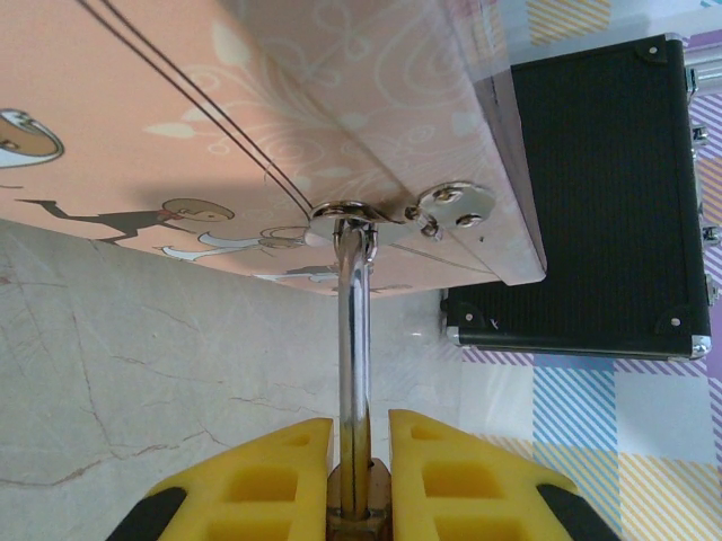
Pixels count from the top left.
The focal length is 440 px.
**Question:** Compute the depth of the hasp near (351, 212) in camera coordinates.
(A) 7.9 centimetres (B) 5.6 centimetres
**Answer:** (A)

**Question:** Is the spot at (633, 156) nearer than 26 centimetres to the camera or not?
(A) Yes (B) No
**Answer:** (B)

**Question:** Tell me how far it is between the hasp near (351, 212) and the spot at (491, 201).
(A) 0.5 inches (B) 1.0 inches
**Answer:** (B)

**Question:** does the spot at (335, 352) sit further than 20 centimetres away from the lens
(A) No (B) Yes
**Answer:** (B)

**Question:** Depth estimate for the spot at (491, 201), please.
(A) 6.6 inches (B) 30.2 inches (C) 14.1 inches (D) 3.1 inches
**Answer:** (D)

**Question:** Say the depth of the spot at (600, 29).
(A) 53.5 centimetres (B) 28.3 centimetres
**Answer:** (A)

